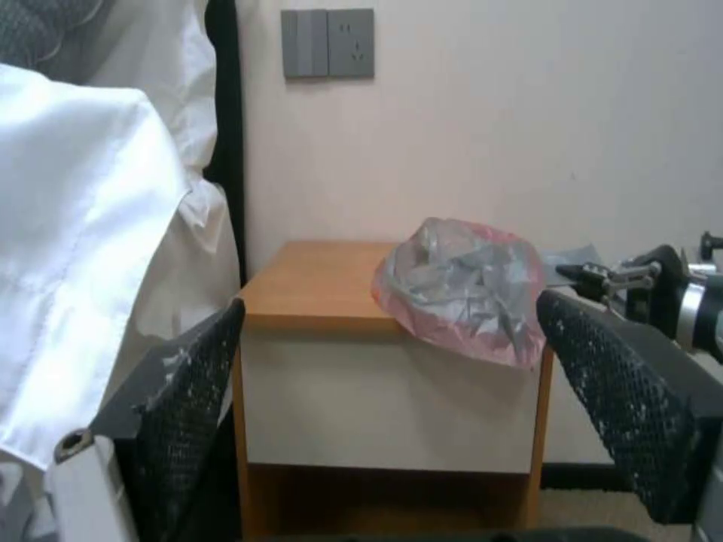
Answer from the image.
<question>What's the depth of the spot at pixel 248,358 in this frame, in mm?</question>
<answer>Estimated at 453 mm.</answer>
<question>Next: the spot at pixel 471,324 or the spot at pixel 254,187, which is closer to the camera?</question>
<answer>It looks like the spot at pixel 471,324 is nearer.</answer>
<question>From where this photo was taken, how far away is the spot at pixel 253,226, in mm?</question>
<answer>Around 748 mm.</answer>
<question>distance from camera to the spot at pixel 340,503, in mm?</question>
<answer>711 mm.</answer>
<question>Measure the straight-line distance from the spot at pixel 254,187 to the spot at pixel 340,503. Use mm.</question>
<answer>It comes to 499 mm.</answer>
